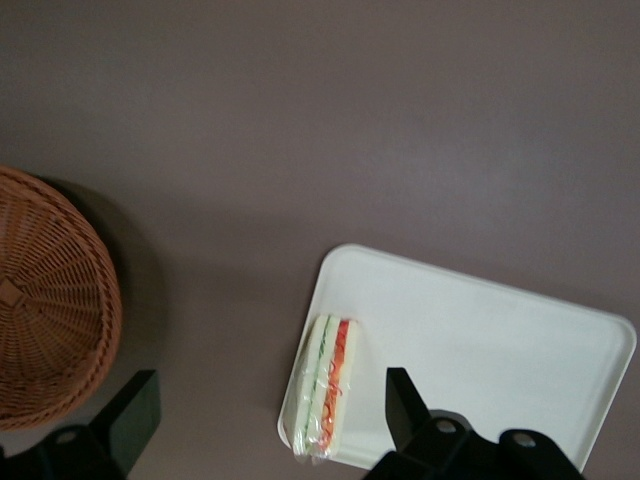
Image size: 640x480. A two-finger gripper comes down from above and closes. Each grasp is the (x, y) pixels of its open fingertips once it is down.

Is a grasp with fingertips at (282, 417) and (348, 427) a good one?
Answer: Yes

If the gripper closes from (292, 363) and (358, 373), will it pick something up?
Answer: Yes

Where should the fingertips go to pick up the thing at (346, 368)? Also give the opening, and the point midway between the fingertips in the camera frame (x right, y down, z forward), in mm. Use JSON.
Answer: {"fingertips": [[288, 381], [355, 393]], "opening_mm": 79, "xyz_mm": [-1, 163, 445]}

